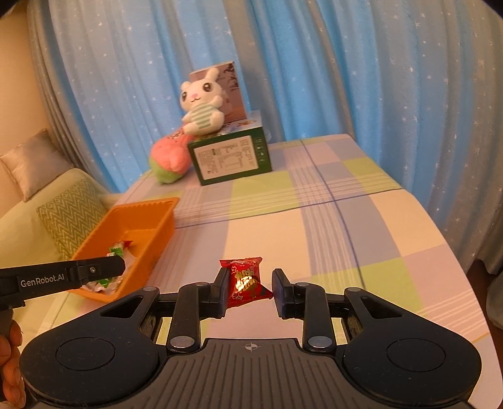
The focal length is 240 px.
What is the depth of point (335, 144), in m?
0.693
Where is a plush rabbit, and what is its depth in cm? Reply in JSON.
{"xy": [201, 100], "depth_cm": 56.1}
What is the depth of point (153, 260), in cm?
42.0
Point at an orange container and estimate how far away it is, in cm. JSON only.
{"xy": [147, 223], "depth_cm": 53.2}
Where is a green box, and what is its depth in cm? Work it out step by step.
Location: (238, 152)
Edges: (192, 158), (266, 140)
Apparent span = sqrt((266 - 192)^2 + (158 - 140)^2) = 76 px
True span: about 20.3 cm
Distance = focal length * true span / apparent span = 240 * 20.3 / 76 = 64.1 cm
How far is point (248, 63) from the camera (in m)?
0.680
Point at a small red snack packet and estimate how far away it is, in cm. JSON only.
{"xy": [245, 287], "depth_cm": 13.9}
